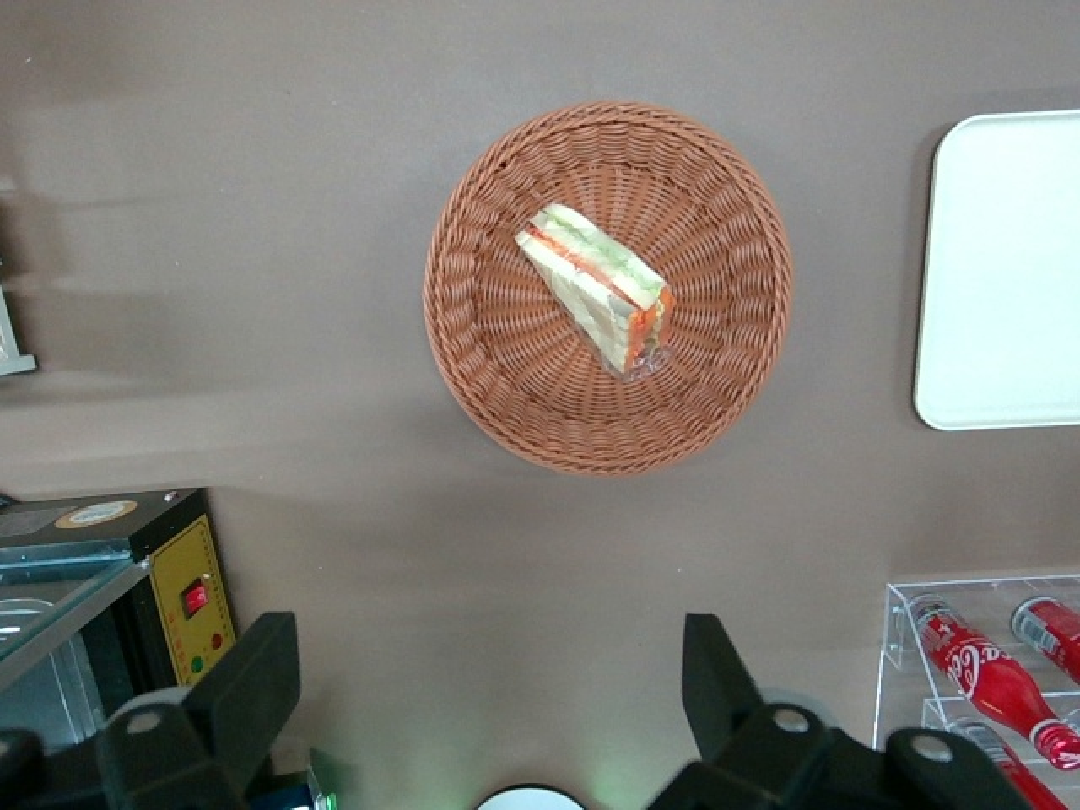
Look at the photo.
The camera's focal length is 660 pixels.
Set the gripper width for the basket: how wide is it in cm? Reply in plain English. Something like 29.0 centimetres.
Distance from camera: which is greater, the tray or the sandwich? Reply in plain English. The tray is farther.
